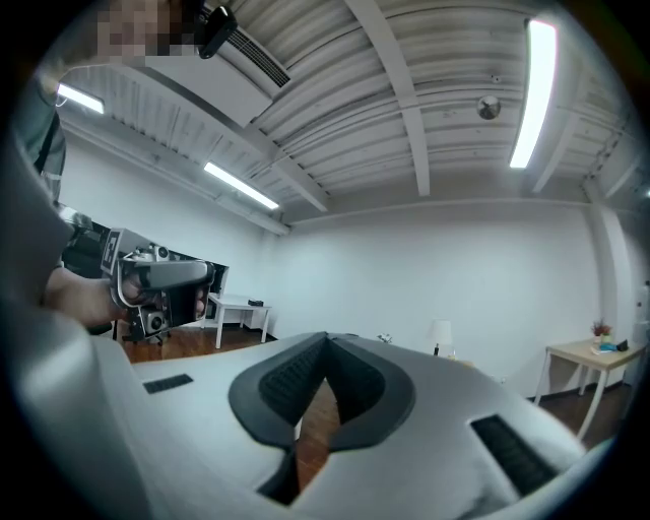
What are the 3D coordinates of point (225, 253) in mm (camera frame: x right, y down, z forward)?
(-2037, -40, 2897)

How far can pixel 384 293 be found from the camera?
186.2 centimetres

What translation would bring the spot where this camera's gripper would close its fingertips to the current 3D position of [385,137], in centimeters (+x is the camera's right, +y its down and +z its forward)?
(67.4, -133.2, 126.4)

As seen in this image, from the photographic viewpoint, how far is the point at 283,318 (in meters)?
2.72

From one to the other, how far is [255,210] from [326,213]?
1326mm

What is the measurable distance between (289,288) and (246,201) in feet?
6.81

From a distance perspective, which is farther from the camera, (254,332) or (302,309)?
(254,332)

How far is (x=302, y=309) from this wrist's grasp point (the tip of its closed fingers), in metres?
2.61

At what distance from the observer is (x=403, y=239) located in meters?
1.89

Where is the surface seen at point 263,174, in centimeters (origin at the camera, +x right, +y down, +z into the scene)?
(-101.2, -136.2, 231.8)

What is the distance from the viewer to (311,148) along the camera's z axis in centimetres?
170.7

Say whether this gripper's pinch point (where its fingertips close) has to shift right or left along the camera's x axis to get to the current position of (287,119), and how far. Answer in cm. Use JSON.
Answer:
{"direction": "left", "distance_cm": 38.3}

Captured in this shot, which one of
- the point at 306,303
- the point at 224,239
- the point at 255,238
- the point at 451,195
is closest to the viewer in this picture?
the point at 451,195

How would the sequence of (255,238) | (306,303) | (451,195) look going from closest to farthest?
(451,195)
(306,303)
(255,238)

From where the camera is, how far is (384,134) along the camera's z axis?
133.9 centimetres

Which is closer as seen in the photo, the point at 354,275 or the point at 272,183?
the point at 354,275

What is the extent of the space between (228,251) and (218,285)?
785 mm

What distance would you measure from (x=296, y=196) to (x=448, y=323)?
296.2 cm

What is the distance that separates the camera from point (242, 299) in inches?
105.44

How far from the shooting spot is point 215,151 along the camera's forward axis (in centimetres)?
182.2

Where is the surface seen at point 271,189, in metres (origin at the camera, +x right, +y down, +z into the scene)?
(-0.999, -1.262, 2.738)

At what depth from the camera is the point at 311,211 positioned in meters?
2.93

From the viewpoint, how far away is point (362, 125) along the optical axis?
4.226 feet

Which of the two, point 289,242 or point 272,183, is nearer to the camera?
point 272,183

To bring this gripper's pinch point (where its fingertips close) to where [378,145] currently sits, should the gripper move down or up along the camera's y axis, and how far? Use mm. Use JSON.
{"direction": "up", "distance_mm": 1311}

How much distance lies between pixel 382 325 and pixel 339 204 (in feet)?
6.44

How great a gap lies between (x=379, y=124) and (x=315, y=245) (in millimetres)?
2036
